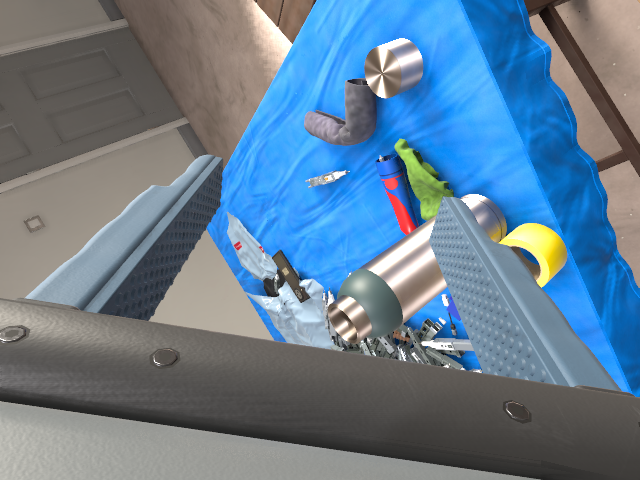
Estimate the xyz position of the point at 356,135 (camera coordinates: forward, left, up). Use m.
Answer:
(0.687, -0.057, 0.162)

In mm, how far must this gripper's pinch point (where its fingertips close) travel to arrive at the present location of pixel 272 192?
900

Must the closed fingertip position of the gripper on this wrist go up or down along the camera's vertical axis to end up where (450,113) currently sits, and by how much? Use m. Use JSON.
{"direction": "up", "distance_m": 0.150}

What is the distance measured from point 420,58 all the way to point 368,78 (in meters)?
0.073

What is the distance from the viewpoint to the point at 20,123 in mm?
2793

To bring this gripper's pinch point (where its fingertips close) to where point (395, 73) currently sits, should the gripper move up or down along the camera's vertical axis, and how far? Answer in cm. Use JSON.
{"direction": "up", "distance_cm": 19.7}

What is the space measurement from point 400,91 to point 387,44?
6.1 cm

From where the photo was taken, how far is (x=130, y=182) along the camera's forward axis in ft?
9.758

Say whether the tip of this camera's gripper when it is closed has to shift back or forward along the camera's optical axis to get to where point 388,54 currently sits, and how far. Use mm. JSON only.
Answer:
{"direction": "forward", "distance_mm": 360}

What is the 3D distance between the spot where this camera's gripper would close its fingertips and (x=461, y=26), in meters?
0.424

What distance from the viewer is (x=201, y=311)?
2.948m

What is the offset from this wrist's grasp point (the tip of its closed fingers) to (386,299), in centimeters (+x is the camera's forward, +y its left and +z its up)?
(28.1, -6.9, -8.4)

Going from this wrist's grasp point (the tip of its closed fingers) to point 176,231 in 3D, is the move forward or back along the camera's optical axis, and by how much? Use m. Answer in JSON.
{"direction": "back", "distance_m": 0.064}

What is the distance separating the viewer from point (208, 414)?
0.063 m

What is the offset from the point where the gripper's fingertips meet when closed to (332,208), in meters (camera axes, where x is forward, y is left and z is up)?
(0.712, -0.021, 0.047)

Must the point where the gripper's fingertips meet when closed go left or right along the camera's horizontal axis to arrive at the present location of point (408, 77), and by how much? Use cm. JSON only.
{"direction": "right", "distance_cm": 11.1}

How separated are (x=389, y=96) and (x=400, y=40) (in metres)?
0.072

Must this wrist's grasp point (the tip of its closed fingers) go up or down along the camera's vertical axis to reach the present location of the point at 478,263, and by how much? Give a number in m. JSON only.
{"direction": "down", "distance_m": 0.026}

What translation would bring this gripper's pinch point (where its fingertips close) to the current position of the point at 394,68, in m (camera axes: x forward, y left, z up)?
(0.363, -0.091, 0.202)

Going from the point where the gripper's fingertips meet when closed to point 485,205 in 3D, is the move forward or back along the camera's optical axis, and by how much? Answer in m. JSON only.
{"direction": "forward", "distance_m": 0.386}
